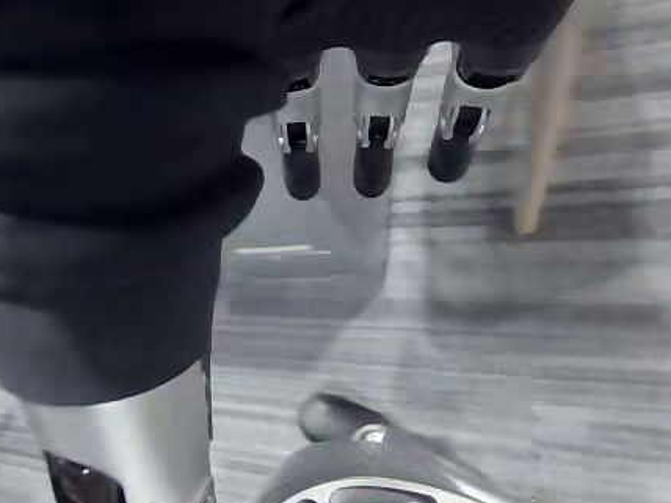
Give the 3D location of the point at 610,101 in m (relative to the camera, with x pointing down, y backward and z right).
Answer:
(-0.180, -0.602, 0.332)

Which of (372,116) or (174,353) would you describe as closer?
(174,353)

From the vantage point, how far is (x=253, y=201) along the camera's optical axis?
6.9 centimetres

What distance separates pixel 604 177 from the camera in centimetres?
57.3

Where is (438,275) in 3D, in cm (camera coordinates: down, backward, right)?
(3.0, -59.5, 12.8)

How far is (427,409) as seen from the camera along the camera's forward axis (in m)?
0.545

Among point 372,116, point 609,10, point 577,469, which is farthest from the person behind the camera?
point 609,10

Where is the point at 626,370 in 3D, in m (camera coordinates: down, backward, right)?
(0.127, -0.500, 0.307)

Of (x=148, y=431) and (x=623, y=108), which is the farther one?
(x=623, y=108)

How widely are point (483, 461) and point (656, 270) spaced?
0.279 m

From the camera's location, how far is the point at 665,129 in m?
0.570

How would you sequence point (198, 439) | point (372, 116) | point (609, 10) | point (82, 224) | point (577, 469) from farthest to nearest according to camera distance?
1. point (609, 10)
2. point (577, 469)
3. point (372, 116)
4. point (198, 439)
5. point (82, 224)

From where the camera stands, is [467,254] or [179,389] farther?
[467,254]

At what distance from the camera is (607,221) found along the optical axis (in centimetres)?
55.5

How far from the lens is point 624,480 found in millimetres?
469

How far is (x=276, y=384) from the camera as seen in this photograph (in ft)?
2.018

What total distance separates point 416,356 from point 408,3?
527 millimetres

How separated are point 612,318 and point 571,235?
0.341ft

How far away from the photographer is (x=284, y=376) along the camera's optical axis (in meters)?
0.615

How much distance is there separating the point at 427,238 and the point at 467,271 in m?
0.068

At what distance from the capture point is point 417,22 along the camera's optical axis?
0.267 ft

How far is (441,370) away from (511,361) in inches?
3.11

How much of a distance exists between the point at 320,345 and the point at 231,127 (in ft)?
1.875
